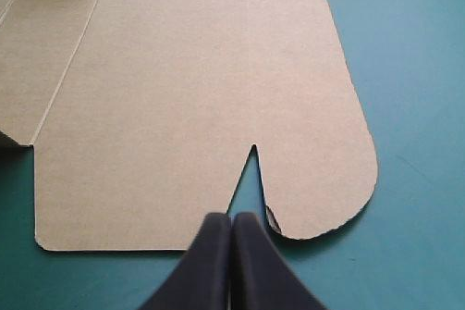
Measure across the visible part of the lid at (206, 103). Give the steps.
Physical size: about 27.7 cm
Opposite edges: (51, 110), (357, 97)
Size in pixels = sqrt((357 - 51)^2 + (110 - 97)^2) = 306 px
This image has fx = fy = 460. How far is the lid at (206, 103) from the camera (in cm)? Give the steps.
Distance from the camera = focal length * physical size / size in pixels = 460 * 27.7 / 306 = 41.6 cm
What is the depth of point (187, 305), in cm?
7.6
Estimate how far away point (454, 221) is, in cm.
33.2
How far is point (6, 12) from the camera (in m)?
0.51
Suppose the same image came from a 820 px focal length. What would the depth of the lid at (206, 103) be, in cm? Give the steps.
Distance from the camera = focal length * physical size / size in pixels = 820 * 27.7 / 306 = 74.2 cm
